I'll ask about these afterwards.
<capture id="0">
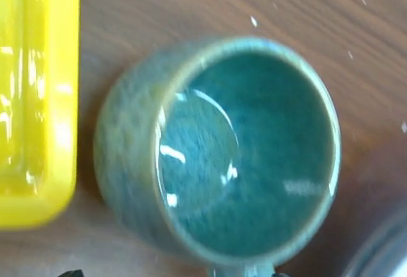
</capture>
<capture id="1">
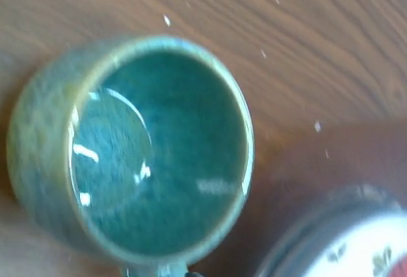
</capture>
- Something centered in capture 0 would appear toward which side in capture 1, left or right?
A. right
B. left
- B
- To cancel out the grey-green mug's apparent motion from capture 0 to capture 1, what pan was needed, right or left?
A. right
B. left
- B
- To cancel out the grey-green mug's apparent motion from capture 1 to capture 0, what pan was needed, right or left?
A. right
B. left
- A
